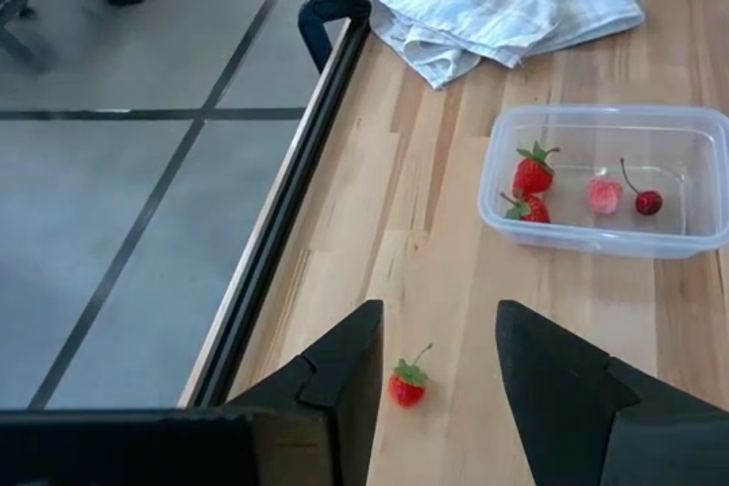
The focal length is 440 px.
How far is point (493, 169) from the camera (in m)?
0.36
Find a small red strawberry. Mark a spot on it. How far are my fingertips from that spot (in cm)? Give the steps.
Where the fingertips would meet: pixel (448, 323), depth ≈ 11.0 cm
Small red strawberry: pixel (535, 174), depth ≈ 36.6 cm
Forward = object depth − fingertip depth = 36.6 − 11.0 = 25.6 cm
Right of the fingertips ≈ 9.6 cm
Down from the fingertips ≈ -8.0 cm
Total distance = √(forward² + right² + down²) = √(25.6² + 9.6² + (-8.0)²) = 28.5 cm
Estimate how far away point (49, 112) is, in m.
2.38
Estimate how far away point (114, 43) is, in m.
2.61
